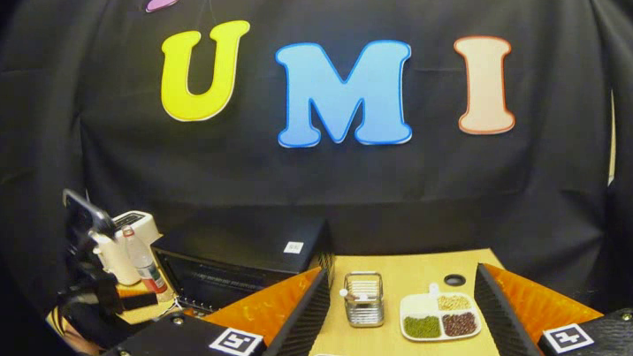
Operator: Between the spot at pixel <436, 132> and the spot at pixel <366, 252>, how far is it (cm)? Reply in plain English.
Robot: The distance from the spot at pixel <366, 252> to the spot at pixel <436, 132> is 41.9 cm.
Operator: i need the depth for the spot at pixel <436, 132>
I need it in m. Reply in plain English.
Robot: The spot at pixel <436, 132> sits 0.655 m from the camera.
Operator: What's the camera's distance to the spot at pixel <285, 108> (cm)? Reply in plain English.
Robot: The spot at pixel <285, 108> is at a depth of 71.9 cm.
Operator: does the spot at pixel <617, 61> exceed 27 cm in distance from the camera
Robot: Yes
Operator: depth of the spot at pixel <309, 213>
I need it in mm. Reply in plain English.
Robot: The z-distance from the camera to the spot at pixel <309, 213> is 774 mm.
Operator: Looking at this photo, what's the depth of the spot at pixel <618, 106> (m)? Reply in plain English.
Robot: Along the camera's viewing axis, the spot at pixel <618, 106> is 0.399 m out.
